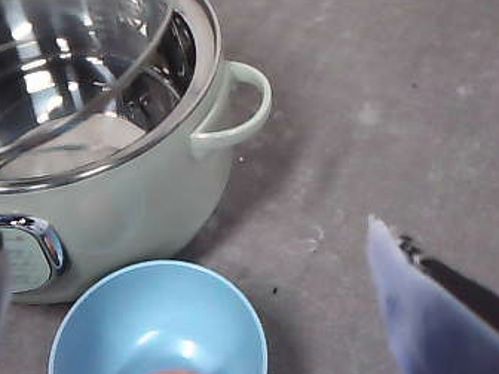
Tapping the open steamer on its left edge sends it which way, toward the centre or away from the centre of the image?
Toward the centre
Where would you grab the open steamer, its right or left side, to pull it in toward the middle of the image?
Right
